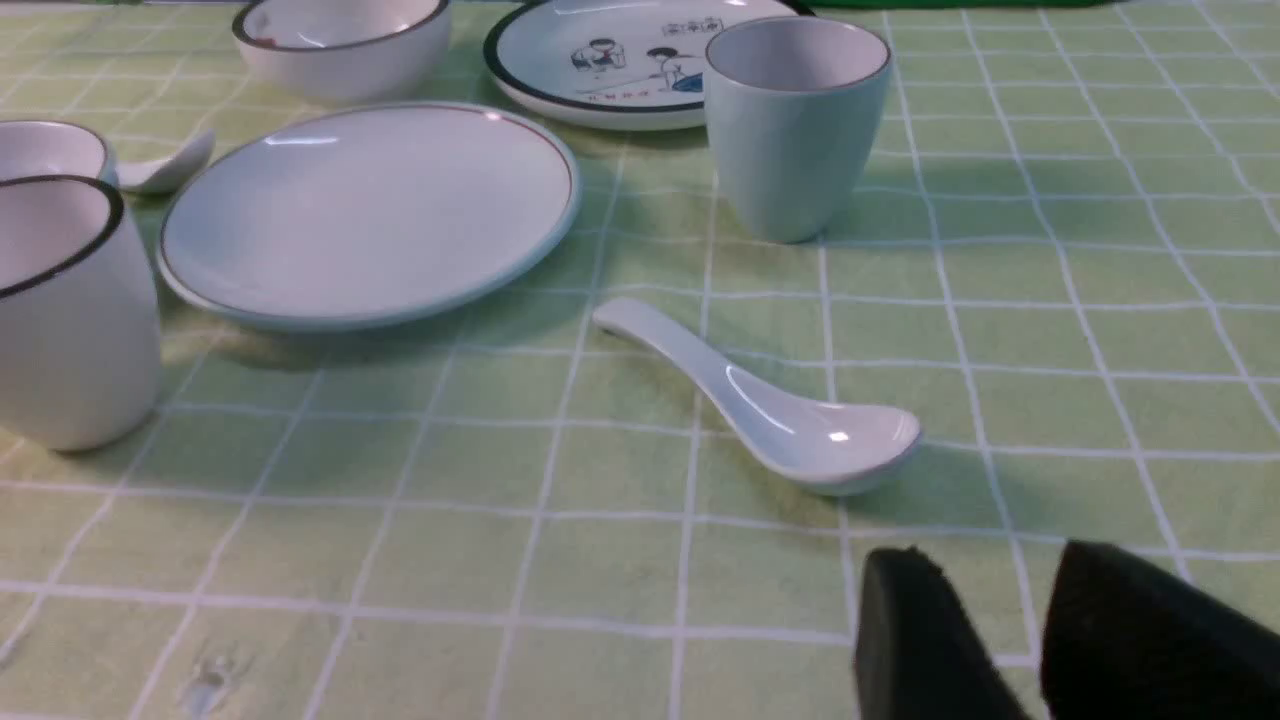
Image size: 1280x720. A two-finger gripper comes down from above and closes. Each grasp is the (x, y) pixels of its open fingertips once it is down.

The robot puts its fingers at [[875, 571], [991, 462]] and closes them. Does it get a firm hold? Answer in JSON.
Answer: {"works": false, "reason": "slips"}

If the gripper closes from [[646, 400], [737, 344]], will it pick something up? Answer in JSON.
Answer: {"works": true}

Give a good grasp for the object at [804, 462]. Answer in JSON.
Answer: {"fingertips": [[685, 440], [768, 371]]}

